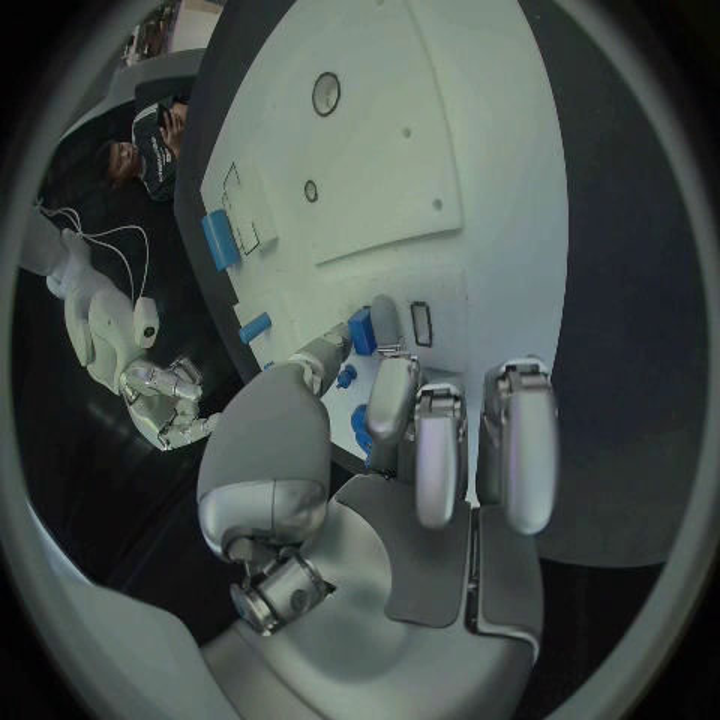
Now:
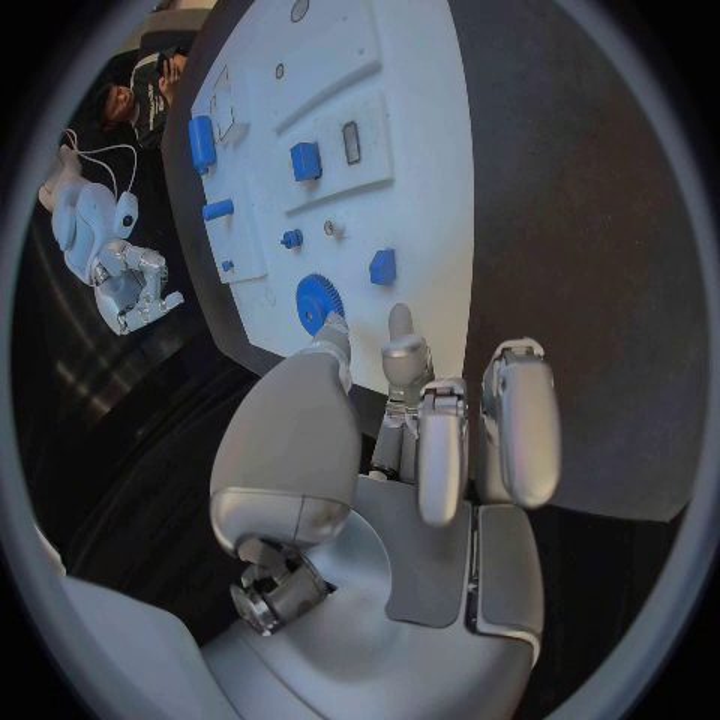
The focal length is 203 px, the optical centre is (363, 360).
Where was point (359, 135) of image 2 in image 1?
[431, 320]
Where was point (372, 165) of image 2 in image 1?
[446, 356]
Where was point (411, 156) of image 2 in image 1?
[488, 351]
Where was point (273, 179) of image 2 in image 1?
[318, 310]
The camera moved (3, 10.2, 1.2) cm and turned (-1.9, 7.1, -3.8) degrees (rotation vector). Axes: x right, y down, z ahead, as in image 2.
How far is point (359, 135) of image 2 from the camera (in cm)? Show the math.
In image 1: (431, 320)
Lens distortion: too large to triangulate
Estimated depth ≈ 10.6 cm
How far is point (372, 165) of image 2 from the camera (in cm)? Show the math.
In image 1: (446, 356)
Lens distortion: small
With the camera's turn undone = (446, 356) rotated by (1.9, -7.1, 3.8) degrees = (418, 354)
Disparity in y = 354 - 165 = 189 px
Pixels from centre = 354 - 360 = -6 px
Depth = (focal length × move down - pixels from centre × move ahead) / disparity = (203 × 10.2 - (-6) × 1.2) / 189 = (2070.6 - (-7.2)) / 189 = 2077.8 / 189 = 11.0 cm
